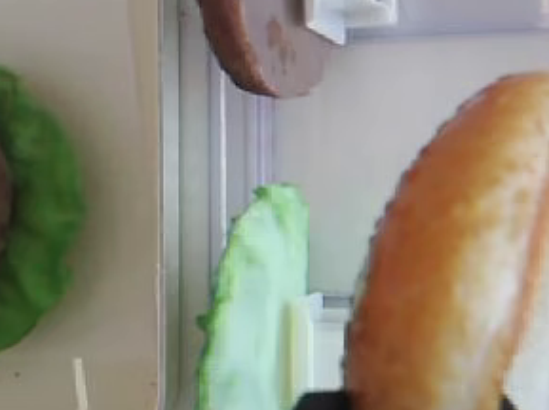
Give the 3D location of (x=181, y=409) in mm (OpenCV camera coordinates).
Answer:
(-36, 79, 363)

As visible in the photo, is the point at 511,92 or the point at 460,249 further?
the point at 511,92

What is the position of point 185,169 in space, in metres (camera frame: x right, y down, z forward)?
(-0.034, -0.013, 0.365)

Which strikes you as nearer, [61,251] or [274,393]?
[274,393]

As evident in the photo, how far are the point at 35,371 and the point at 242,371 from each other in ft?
0.503

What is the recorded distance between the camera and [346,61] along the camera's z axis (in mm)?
340

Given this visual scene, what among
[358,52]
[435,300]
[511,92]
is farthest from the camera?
[358,52]

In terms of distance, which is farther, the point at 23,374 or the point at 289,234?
the point at 23,374

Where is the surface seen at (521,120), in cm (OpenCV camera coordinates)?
(3.3, -1.2, 12.3)

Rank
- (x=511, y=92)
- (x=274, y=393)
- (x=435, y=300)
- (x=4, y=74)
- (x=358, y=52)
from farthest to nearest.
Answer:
(x=4, y=74) > (x=358, y=52) > (x=274, y=393) > (x=511, y=92) > (x=435, y=300)

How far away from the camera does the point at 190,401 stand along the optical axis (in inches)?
14.22

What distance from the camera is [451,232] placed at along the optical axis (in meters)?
0.110

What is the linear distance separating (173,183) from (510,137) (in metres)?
0.253

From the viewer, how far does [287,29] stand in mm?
293

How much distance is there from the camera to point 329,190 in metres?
0.342

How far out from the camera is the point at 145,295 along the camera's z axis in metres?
0.369

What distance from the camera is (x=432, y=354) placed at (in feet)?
0.344

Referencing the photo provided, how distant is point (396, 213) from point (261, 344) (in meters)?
0.160

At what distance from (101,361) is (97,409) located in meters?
0.019

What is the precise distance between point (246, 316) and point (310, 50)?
0.095 meters

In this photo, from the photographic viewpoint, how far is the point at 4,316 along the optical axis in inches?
14.20

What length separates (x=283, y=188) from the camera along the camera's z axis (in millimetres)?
306
